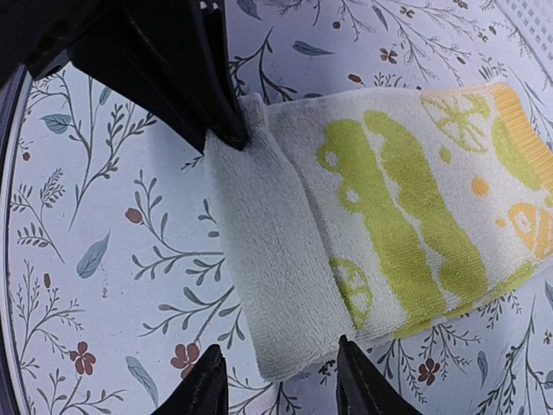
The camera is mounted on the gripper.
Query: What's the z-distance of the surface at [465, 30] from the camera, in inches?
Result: Roughly 7.2in from the viewpoint.
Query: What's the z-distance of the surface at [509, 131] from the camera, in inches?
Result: Roughly 5.4in from the viewpoint.
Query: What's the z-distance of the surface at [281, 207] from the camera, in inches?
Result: Roughly 4.5in from the viewpoint.
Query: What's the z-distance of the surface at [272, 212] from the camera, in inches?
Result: Roughly 4.4in from the viewpoint.
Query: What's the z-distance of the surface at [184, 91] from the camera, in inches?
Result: Roughly 3.9in from the viewpoint.
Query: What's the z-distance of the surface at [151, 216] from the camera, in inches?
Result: Roughly 5.5in from the viewpoint.
